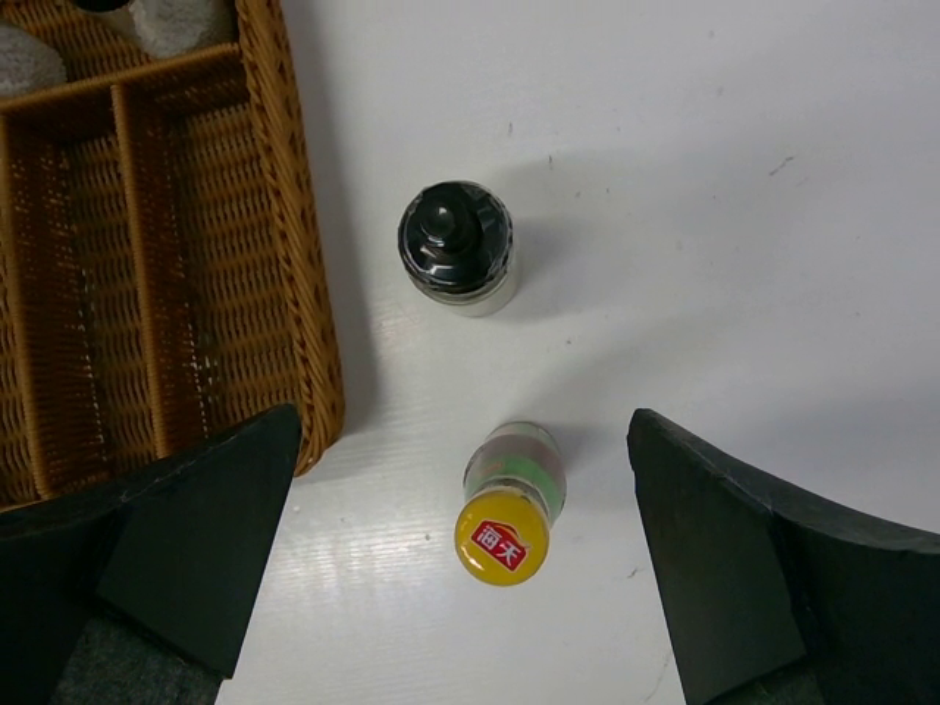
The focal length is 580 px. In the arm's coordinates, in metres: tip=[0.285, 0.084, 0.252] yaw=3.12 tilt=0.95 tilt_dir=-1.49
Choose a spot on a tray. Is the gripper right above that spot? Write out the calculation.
Tray: pixel (165, 300)
Where the gripper would land: (526, 401)
Offset right in the image ≈ -0.230 m
Offset up in the image ≈ 0.065 m
Image right, in the arm's axes = (cos(yaw), sin(yaw)) = (cos(3.12), sin(3.12)) = (-1.000, 0.022)
Image up, in the arm's axes = (-sin(yaw), cos(yaw)) = (-0.022, -1.000)
Move = offset right · image right + offset up · image up = -0.230 · (-1.000, 0.022) + 0.065 · (-0.022, -1.000) = (0.229, -0.070) m
Target = tip + move = (0.285, 0.084) + (0.229, -0.070) = (0.514, 0.014) m
Distance to move = √(0.229² + (-0.070)²) = 0.239 m
Lined up (within 0.02 m)? 0.239 ≥ 0.02, so no
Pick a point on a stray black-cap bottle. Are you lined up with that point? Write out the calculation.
Stray black-cap bottle: pixel (456, 231)
Where the gripper would land: (526, 401)
Offset right in the image ≈ -0.024 m
Offset up in the image ≈ 0.082 m
Image right, in the arm's axes = (cos(yaw), sin(yaw)) = (cos(3.12), sin(3.12)) = (-1.000, 0.022)
Image up, in the arm's axes = (-sin(yaw), cos(yaw)) = (-0.022, -1.000)
Move = offset right · image right + offset up · image up = -0.024 · (-1.000, 0.022) + 0.082 · (-0.022, -1.000) = (0.022, -0.083) m
Target = tip + move = (0.285, 0.084) + (0.022, -0.083) = (0.307, 0.001) m
Distance to move = √(0.022² + (-0.083)²) = 0.086 m
Lined up (within 0.02 m)? 0.086 ≥ 0.02, so no
